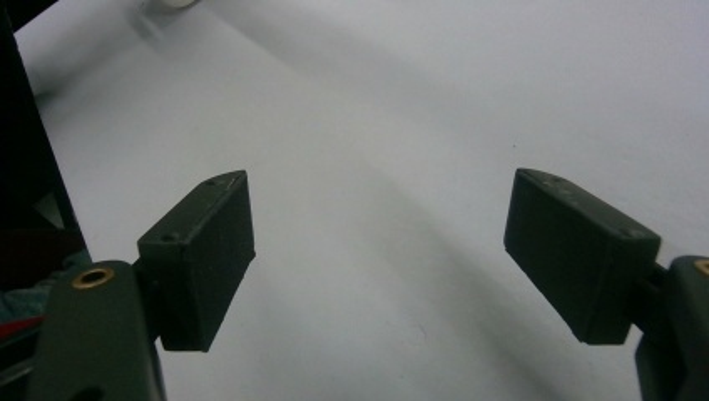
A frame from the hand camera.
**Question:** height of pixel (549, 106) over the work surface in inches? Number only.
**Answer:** 0.0

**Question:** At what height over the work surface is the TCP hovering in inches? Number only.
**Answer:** 1.5

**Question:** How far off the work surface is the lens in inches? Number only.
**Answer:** 5.4

